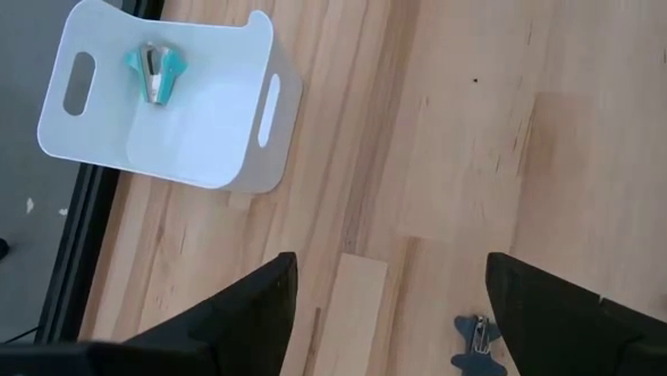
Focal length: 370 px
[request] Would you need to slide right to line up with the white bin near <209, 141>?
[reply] no
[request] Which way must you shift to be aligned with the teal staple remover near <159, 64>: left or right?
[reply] left
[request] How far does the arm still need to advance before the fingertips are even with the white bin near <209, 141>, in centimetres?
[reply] approximately 26.4 centimetres
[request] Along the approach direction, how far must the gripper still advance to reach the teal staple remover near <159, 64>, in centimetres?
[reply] approximately 28.7 centimetres
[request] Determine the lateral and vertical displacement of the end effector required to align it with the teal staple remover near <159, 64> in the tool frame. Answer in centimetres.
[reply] left: 21.1 centimetres; up: 6.6 centimetres
